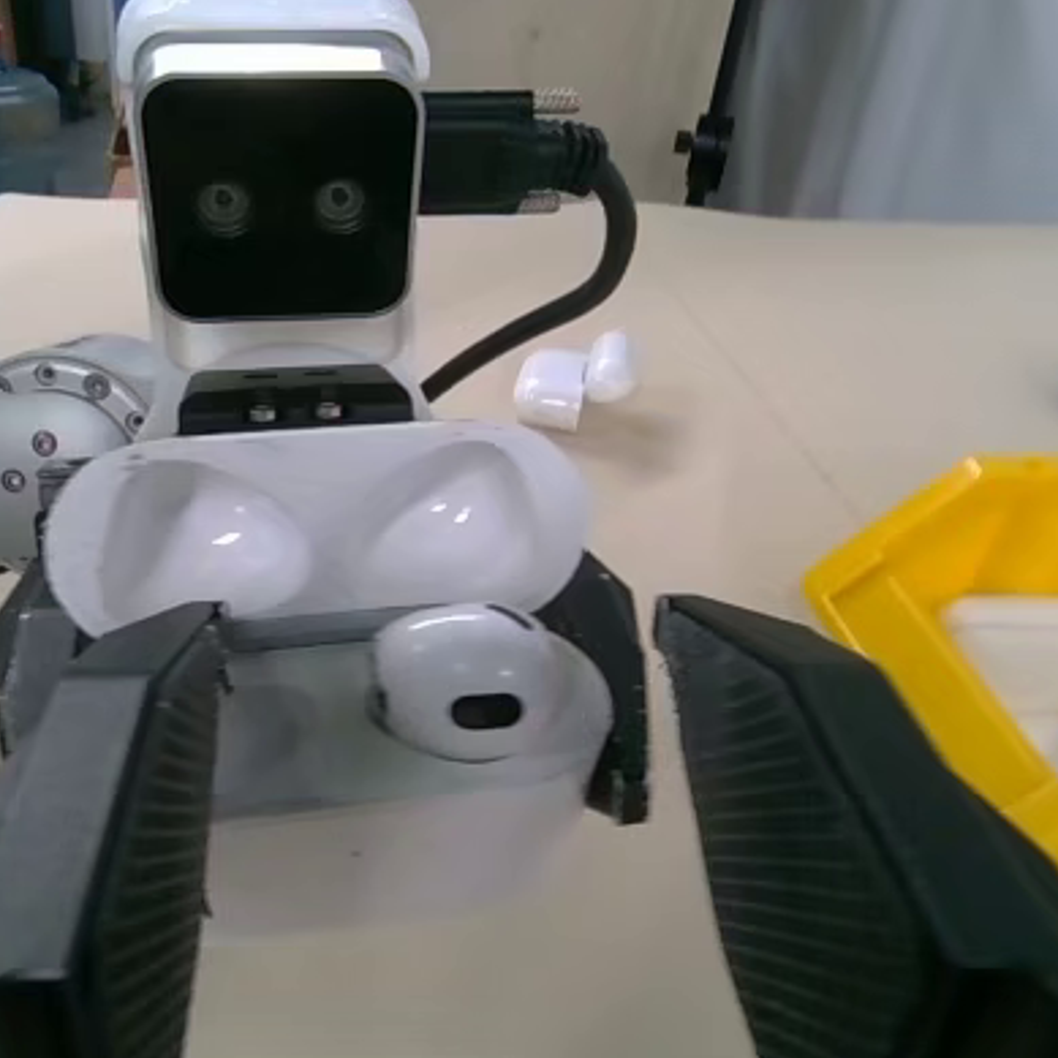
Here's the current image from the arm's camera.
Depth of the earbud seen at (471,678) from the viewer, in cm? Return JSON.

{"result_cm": 11}

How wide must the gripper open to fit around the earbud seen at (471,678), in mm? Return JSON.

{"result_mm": 20}

